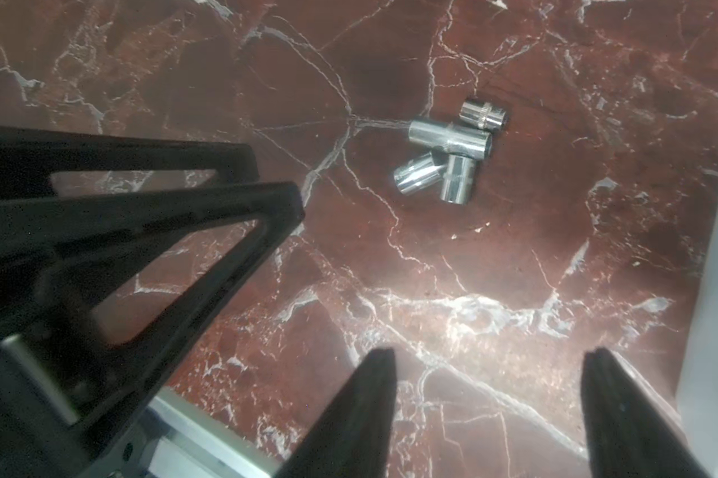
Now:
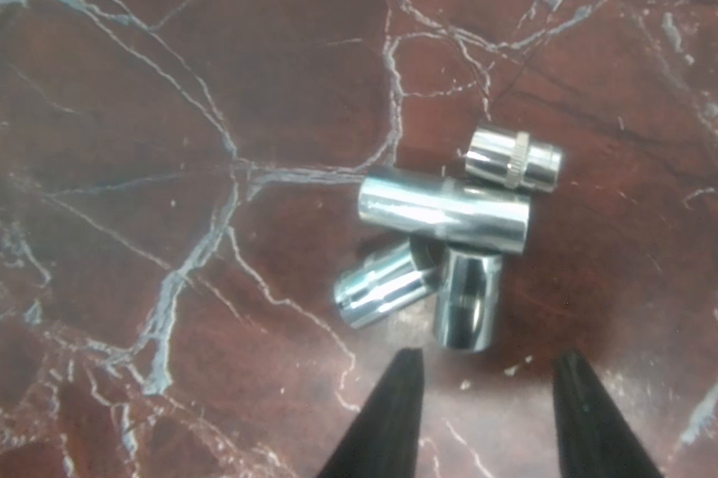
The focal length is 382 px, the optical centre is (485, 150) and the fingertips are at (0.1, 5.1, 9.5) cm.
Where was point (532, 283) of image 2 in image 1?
[492, 183]
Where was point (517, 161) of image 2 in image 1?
[482, 114]
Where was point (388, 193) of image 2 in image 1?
[422, 127]
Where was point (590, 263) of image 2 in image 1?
[522, 174]
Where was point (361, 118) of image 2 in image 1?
[413, 96]
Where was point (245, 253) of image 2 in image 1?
[349, 162]
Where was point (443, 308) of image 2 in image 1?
[445, 183]
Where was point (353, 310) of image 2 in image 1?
[401, 181]
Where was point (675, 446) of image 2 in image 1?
[562, 276]
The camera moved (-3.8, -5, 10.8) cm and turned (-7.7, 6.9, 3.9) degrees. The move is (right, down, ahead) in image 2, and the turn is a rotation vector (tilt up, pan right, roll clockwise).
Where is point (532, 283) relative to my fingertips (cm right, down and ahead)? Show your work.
Same point in image 1: (492, 183)
Lens distortion: small
Corrected for the turn = (492, 183) rotated by (7.7, -6.9, -3.9) degrees = (446, 133)
Parallax in y = 133 − 283 = -150 px
Pixels from centre = 133 − 150 = -17 px
Depth = (focal length × move down − pixels from centre × move ahead) ÷ parallax = (382 × (-5) − (-17) × 10.8) ÷ (-150) = (-1910 − (-183.6)) ÷ (-150) = -1726.4 ÷ (-150) = 11.5 cm
Right of the camera ≈ 1.4 cm
Down from the camera ≈ 3.7 cm
Offset = (right, down, depth) − fingertips = (1.4, 3.7, 11.5) − (0.1, 5.1, 9.5) = (1.3, -1.4, 2.0) cm
If I closed now, would that point be between the fingertips? no
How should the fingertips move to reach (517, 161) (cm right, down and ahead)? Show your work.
Same point in image 1: (482, 114)
Lens distortion: small, but non-square pixels can throw off triangulation
Depth by eye ≈ 10.4 cm
Right of the camera = (x − centre x) × depth ÷ focal length = (517 − 485) × 10.4 ÷ 382 = 0.9 cm
Down from the camera = (y − centre y) × depth ÷ focal length = (161 − 150) × 10.4 ÷ 382 = 0.3 cm
Offset = (right, down, depth) − fingertips = (0.9, 0.3, 10.4) − (0.1, 5.1, 9.5) = (0.8, -4.8, 0.9) cm
If I closed now, would that point be between the fingertips? no
